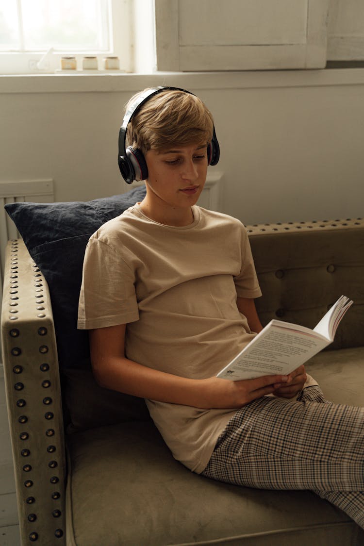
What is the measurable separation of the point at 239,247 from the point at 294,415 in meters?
0.44

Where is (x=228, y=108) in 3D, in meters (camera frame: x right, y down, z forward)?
(0.15, -0.51, 1.76)

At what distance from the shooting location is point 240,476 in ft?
3.46

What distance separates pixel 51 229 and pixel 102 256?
197 mm

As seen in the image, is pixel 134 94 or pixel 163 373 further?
pixel 134 94

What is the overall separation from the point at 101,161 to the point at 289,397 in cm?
92

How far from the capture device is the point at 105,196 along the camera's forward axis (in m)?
1.74

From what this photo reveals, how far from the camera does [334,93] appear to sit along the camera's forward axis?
1.84 metres

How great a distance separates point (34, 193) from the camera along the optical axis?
65.1 inches

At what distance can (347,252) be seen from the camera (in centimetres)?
162

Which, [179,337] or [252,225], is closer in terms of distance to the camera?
[179,337]

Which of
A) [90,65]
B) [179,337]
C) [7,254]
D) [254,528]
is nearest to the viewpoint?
[254,528]

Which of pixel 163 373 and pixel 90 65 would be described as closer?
pixel 163 373

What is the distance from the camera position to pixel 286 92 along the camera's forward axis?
1801 millimetres

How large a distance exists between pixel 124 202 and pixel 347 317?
28.9 inches

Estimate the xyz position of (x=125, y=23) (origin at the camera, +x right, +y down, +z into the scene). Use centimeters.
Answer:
(-19, -83, 187)

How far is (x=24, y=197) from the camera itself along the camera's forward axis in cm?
165

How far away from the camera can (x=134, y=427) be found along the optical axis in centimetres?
127

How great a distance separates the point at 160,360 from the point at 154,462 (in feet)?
0.67

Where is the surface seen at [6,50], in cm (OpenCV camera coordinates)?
(-56, -71, 179)

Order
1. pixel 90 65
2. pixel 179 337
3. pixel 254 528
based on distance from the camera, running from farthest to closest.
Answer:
pixel 90 65, pixel 179 337, pixel 254 528

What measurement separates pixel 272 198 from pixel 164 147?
0.81 m

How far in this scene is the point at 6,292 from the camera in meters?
1.15
